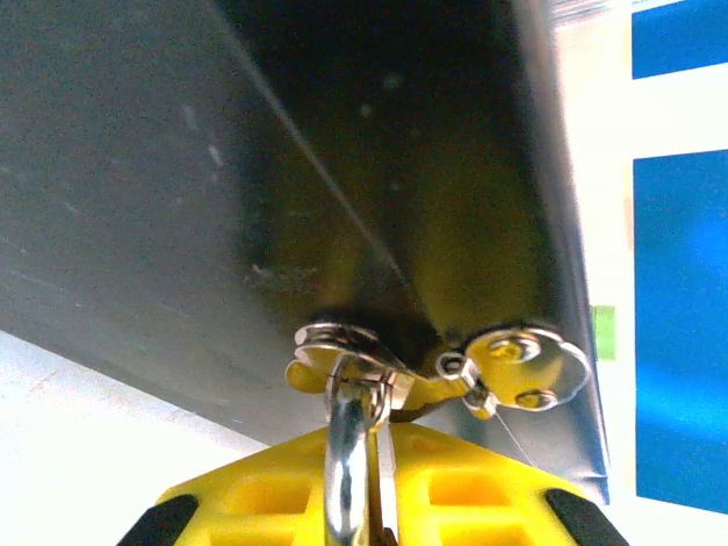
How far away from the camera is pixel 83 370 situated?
10.9cm

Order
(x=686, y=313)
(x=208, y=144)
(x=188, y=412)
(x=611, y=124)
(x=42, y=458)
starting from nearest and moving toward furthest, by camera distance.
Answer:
(x=208, y=144) < (x=42, y=458) < (x=188, y=412) < (x=686, y=313) < (x=611, y=124)

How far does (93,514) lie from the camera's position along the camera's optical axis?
0.364 feet

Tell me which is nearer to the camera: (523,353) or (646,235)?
(523,353)

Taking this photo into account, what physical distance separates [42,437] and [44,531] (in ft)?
0.069

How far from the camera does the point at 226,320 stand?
7.9cm

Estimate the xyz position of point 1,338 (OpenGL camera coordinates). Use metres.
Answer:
(-0.076, -0.014, -0.095)

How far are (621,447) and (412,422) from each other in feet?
1.894

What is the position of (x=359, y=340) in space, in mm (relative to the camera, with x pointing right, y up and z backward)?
(-1, -10, -70)

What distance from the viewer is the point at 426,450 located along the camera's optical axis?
76 millimetres

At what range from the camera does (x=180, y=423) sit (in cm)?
13.3

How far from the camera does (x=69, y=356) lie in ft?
0.356

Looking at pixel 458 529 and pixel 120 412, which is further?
pixel 120 412

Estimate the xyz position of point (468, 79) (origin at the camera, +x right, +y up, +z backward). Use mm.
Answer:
(8, 16, -37)

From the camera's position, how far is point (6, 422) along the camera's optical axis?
95 mm

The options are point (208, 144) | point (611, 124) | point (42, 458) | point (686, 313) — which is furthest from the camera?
point (611, 124)

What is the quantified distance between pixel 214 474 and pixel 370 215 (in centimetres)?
4.7

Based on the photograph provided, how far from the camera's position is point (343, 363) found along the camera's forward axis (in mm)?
70

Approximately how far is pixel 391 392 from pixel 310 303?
21mm

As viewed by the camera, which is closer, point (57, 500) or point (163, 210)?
point (163, 210)

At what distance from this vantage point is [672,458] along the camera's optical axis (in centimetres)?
52.5

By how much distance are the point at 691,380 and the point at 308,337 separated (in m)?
0.612

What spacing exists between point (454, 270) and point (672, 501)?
634 mm
